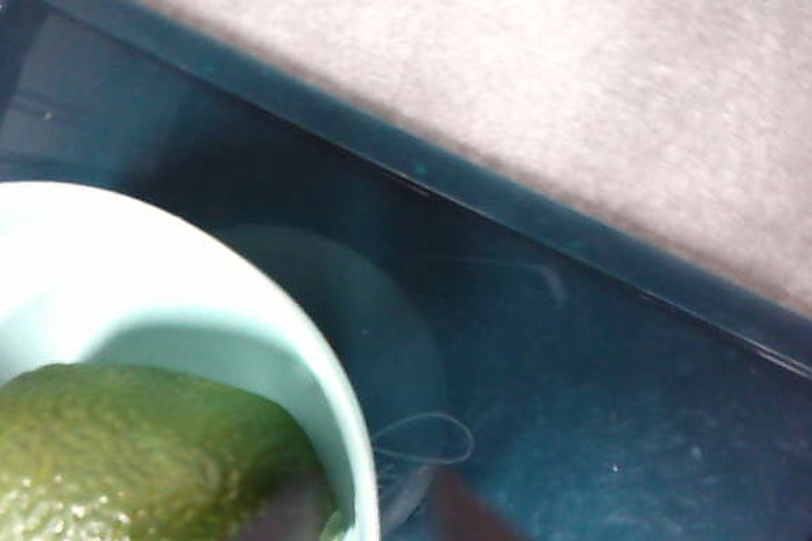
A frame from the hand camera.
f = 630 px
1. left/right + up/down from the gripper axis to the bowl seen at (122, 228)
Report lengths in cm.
Correction is 4.7 centimeters left and 4.8 centimeters up.
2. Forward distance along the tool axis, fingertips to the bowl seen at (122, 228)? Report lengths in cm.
Approx. 1.4 centimeters.
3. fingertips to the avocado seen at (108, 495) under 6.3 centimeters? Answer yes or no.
Yes
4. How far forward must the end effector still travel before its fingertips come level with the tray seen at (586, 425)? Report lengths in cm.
Roughly 2.8 centimeters.
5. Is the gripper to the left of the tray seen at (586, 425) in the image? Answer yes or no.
Yes
